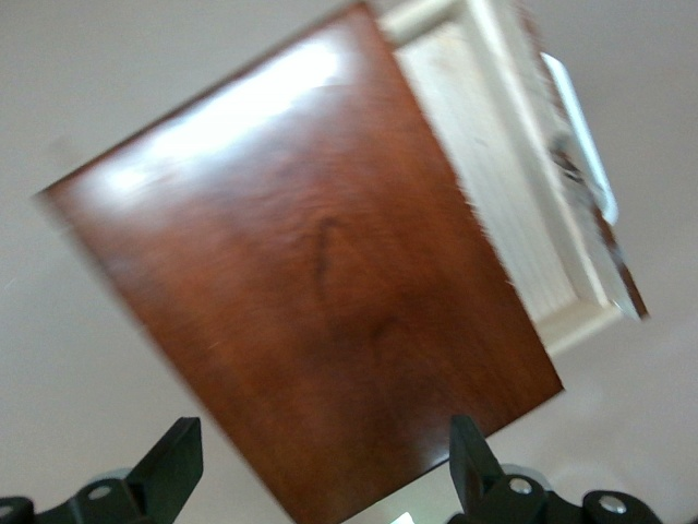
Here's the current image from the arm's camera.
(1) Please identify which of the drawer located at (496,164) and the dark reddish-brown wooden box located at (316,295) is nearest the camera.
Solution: The dark reddish-brown wooden box
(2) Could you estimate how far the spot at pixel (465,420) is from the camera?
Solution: Approximately 5.6in
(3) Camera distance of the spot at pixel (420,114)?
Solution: Approximately 11.6in
